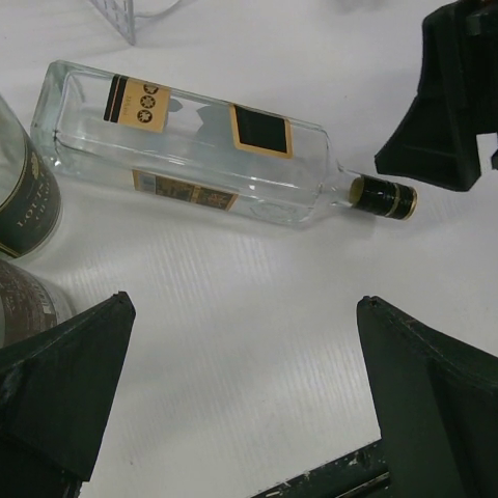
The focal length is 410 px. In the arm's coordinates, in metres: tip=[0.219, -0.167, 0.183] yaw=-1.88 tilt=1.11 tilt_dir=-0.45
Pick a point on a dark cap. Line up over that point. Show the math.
Dark cap: pixel (388, 199)
Spot straight below the gripper: (193, 325)
Gap right in the image ~ 0.145 m
Gap up in the image ~ 0.098 m
Image right, in the arm's axes = (cos(yaw), sin(yaw)) = (cos(-1.88), sin(-1.88)) = (-0.304, -0.953)
Image up, in the arm's axes = (-sin(yaw), cos(yaw)) = (0.953, -0.304)
Move = gap right * image right + gap up * image up = 0.145 * (-0.304, -0.953) + 0.098 * (0.953, -0.304) = (0.049, -0.168) m
Goal = tip + move = (0.219, -0.167) + (0.049, -0.168) = (0.268, -0.335) m
Distance to move = sqrt(0.049**2 + (-0.168)**2) = 0.175 m
Lined up to begin with (within 0.02 m)? 0.175 >= 0.02, so no
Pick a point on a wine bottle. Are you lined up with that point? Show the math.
Wine bottle: pixel (107, 129)
Spot straight below the gripper: (193, 325)
Gap right in the image ~ -0.067 m
Gap up in the image ~ 0.122 m
Image right, in the arm's axes = (cos(yaw), sin(yaw)) = (cos(-1.88), sin(-1.88)) = (-0.304, -0.953)
Image up, in the arm's axes = (-sin(yaw), cos(yaw)) = (0.953, -0.304)
Move = gap right * image right + gap up * image up = -0.067 * (-0.304, -0.953) + 0.122 * (0.953, -0.304) = (0.137, 0.027) m
Goal = tip + move = (0.219, -0.167) + (0.137, 0.027) = (0.356, -0.140) m
Distance to move = sqrt(0.137**2 + 0.027**2) = 0.140 m
Lined up (within 0.02 m)? 0.140 >= 0.02, so no
